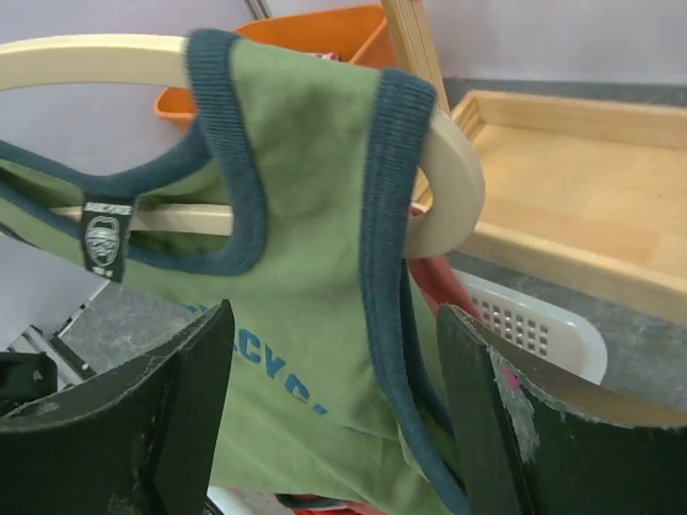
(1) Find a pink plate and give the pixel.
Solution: Not visible
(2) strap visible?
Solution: Yes
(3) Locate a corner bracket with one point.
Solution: Not in the image
